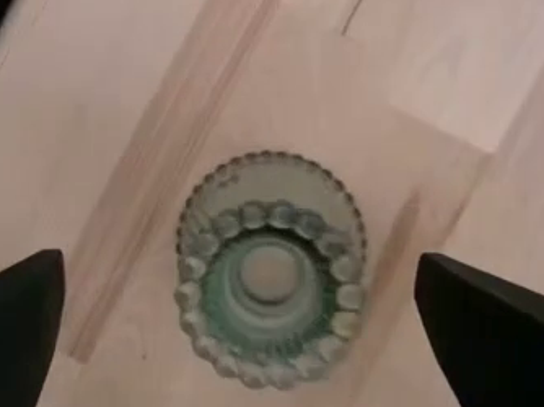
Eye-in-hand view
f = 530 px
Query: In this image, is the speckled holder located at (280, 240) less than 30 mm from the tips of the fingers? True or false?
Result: false
